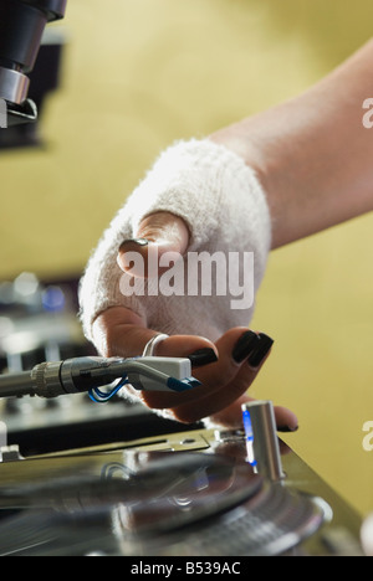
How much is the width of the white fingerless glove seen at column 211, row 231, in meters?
around 0.079 m
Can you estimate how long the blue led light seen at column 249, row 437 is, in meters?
around 0.022 m
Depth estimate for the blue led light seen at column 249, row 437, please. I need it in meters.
around 0.458 m
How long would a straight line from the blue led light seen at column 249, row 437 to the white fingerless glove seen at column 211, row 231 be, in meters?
around 0.154 m
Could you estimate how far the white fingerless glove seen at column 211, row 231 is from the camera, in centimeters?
around 58.4 cm
